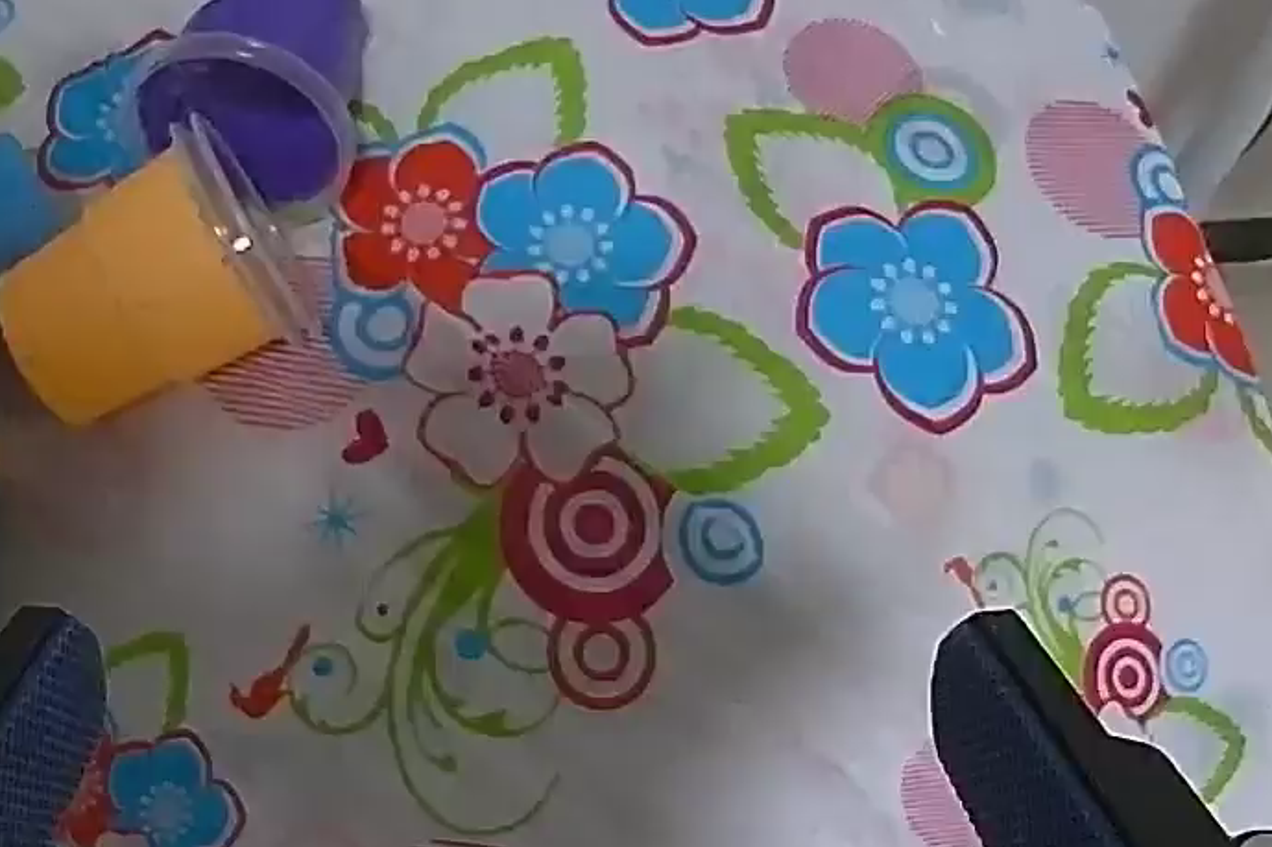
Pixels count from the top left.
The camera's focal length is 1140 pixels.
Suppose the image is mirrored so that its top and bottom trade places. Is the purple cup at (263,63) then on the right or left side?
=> Left
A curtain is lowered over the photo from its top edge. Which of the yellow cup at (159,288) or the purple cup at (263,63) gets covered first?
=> The purple cup
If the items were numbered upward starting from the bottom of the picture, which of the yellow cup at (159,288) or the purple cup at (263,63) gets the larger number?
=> The purple cup
